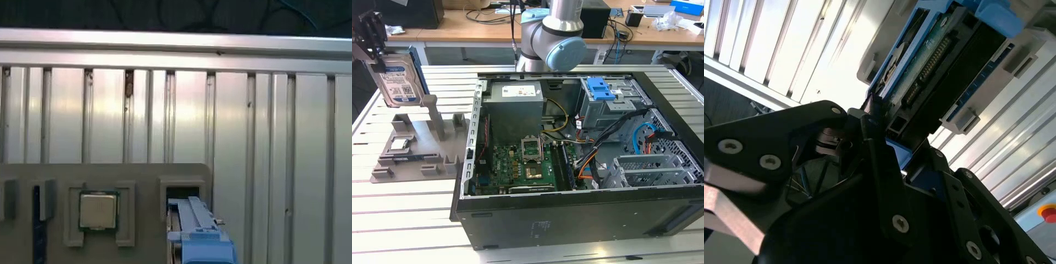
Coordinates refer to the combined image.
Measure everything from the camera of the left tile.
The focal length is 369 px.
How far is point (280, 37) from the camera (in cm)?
36.2
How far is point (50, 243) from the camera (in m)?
0.34
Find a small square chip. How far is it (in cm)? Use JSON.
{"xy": [98, 210], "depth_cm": 33.4}
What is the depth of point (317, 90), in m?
0.36
